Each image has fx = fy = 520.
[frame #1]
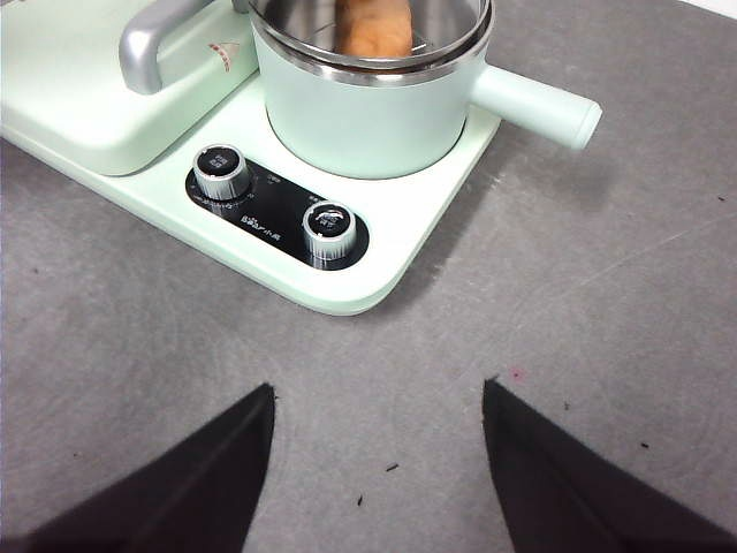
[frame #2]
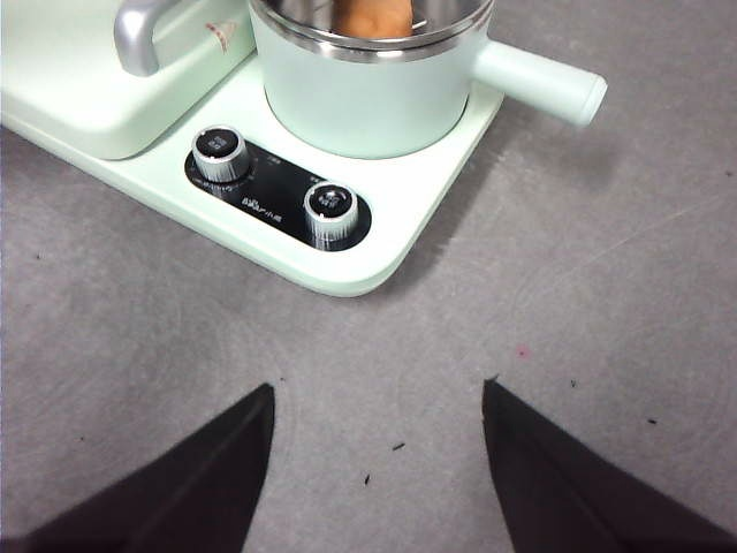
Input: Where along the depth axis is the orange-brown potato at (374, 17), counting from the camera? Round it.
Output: 32 cm.
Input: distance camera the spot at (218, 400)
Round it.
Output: 33 cm.
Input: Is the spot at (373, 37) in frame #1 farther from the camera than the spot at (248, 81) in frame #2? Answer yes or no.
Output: No.
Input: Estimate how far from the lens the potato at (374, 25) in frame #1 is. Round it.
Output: 33 cm.
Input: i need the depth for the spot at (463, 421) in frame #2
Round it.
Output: 33 cm.
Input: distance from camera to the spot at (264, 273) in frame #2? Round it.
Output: 37 cm.
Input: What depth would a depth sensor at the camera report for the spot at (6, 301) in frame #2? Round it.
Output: 35 cm.
